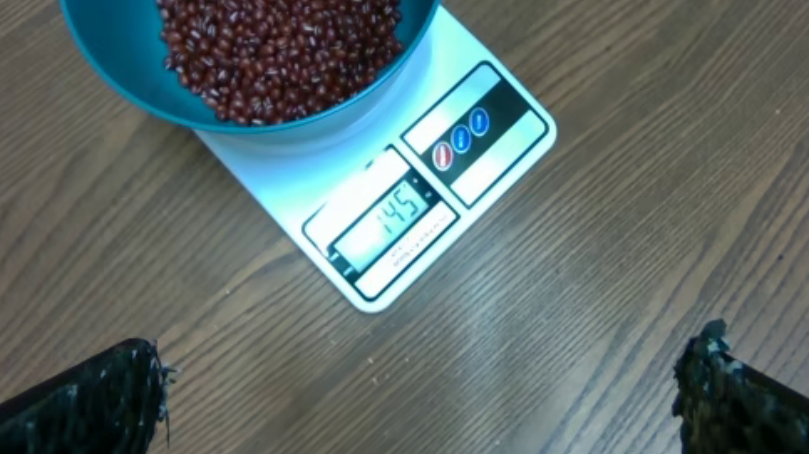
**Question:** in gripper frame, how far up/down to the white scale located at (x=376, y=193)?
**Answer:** 0.065 meters down

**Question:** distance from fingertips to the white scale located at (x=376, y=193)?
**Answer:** 0.205 meters

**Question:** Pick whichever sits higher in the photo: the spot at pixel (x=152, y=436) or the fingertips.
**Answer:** the fingertips

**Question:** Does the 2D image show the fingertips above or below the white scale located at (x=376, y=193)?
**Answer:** below

